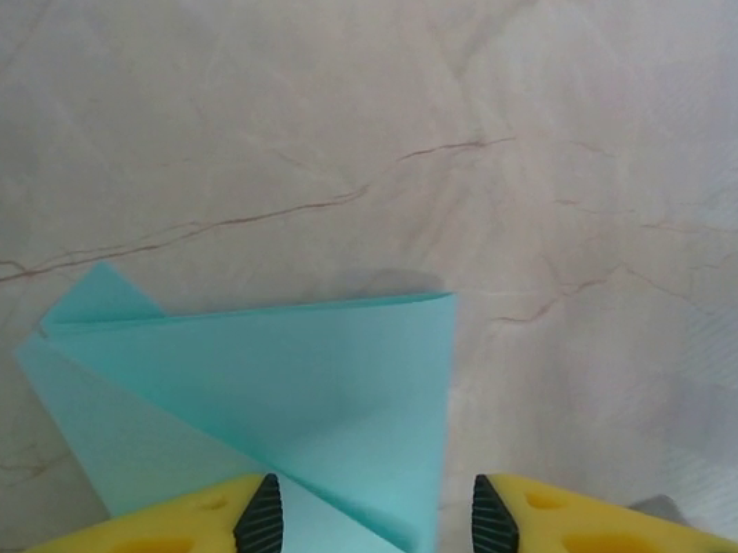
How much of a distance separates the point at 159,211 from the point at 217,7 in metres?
0.034

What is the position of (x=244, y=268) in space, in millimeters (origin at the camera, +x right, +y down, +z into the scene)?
(-22, -1, 95)

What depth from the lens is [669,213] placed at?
19.8 cm

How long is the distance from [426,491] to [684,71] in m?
0.169

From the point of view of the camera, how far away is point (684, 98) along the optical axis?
0.194 meters

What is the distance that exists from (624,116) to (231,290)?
5.44 inches

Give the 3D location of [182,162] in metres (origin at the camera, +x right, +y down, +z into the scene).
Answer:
(-0.030, -0.018, 0.087)

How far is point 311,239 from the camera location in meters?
0.103

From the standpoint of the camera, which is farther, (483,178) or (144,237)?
(483,178)

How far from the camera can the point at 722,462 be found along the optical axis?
277 millimetres

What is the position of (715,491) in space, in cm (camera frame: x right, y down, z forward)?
(18.2, 11.3, 27.7)

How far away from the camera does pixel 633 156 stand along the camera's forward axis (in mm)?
176

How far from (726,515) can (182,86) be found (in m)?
0.352

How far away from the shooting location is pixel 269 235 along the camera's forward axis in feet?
0.320

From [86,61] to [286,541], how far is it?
0.305 ft

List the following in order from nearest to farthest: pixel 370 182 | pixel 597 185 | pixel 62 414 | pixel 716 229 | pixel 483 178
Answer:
pixel 62 414, pixel 370 182, pixel 483 178, pixel 597 185, pixel 716 229

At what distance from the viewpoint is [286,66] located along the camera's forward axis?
9.6 centimetres

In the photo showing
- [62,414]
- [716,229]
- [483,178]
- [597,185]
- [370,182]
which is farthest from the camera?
[716,229]

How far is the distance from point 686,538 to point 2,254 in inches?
3.77

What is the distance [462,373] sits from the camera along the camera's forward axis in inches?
5.35

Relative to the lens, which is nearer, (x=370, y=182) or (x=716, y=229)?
(x=370, y=182)

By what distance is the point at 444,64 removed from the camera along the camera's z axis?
0.391 ft

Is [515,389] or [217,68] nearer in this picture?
[217,68]
